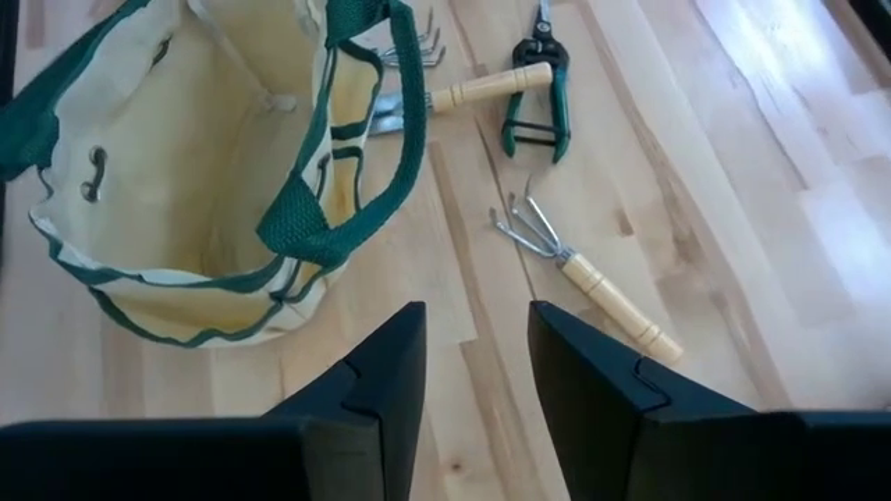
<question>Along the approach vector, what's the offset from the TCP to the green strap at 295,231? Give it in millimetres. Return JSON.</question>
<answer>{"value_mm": 62}</answer>
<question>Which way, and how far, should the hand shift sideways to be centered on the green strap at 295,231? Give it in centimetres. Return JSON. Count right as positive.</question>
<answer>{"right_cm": -6.5}</answer>
